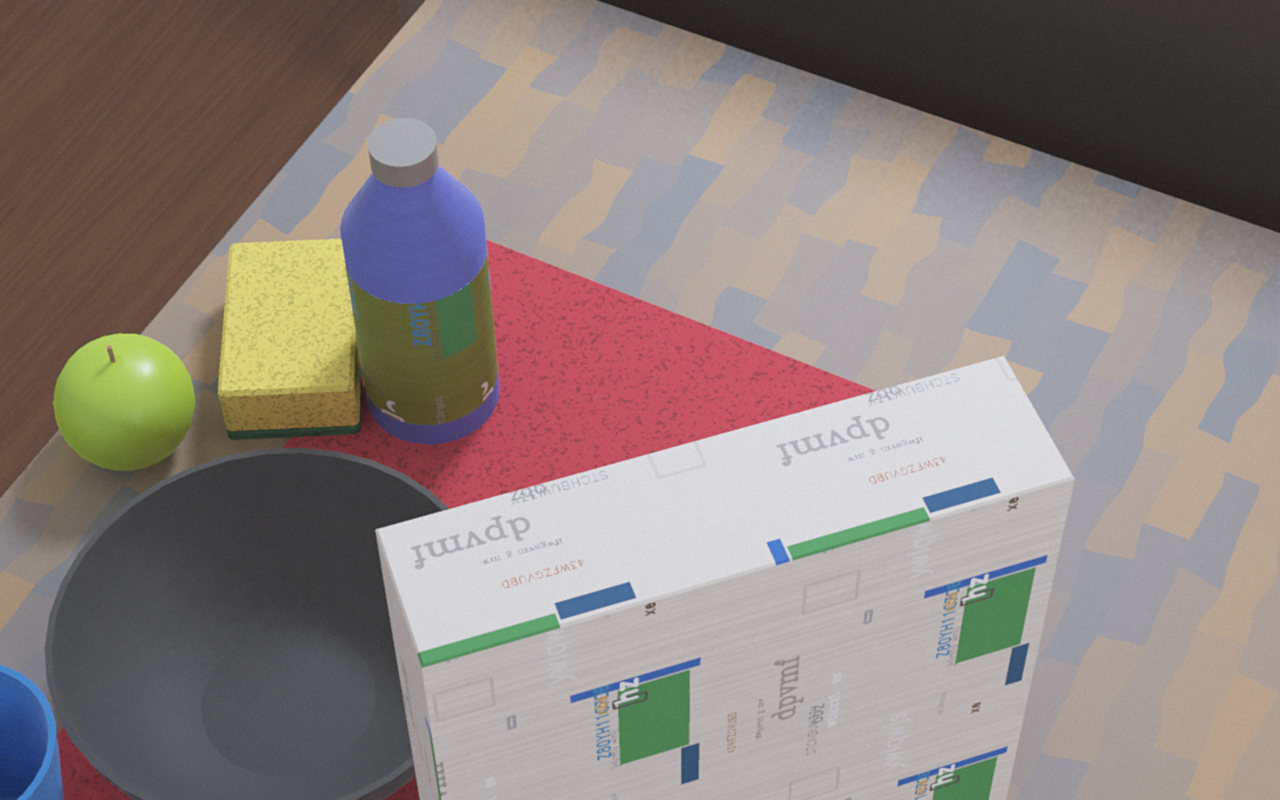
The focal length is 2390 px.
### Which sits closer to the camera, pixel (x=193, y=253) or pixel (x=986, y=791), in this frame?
pixel (x=986, y=791)

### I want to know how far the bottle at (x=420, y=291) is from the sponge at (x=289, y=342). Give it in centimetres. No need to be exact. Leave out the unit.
11

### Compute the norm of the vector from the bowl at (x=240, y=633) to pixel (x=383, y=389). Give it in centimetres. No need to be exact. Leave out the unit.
13

